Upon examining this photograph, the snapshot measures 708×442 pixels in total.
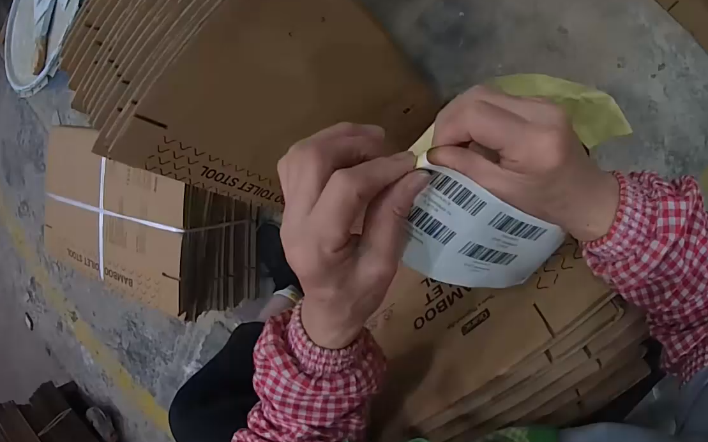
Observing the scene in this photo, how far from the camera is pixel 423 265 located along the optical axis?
0.26 meters

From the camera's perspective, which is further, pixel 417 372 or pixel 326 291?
pixel 417 372

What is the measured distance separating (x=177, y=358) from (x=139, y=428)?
469 millimetres

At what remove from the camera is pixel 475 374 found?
33.1 centimetres

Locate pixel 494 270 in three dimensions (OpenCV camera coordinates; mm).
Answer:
(102, 37, 272)

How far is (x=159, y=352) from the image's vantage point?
39.67 inches

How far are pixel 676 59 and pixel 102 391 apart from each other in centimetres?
197.9

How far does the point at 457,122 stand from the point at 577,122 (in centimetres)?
24.6

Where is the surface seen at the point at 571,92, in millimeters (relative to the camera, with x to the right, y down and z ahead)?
(195, -117, 303)

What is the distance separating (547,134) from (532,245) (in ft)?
0.35

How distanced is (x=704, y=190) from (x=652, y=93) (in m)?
0.24

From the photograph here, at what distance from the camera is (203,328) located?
0.94 m

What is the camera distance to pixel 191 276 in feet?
2.26

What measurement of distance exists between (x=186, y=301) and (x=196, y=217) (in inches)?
6.36

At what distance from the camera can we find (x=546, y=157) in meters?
0.18

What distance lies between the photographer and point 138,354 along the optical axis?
104.5 cm

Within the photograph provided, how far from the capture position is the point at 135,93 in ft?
1.21

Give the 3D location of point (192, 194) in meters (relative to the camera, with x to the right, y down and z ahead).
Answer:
(-0.284, -0.044, 0.645)

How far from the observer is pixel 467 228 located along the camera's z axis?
23.7 centimetres
